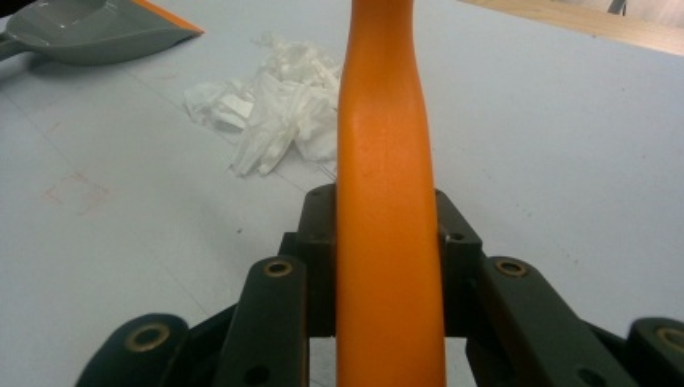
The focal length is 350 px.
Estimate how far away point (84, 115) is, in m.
0.30
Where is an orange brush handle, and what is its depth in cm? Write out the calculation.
Location: (387, 162)
Opposite edges: (336, 193), (434, 193)
Size in the image = 434 - 336 = 98 px
Real size ~ 2.3 cm
Distance = focal length * real size / size in the image = 350 * 2.3 / 98 = 8.2 cm
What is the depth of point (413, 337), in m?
0.07
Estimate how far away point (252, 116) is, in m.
0.25
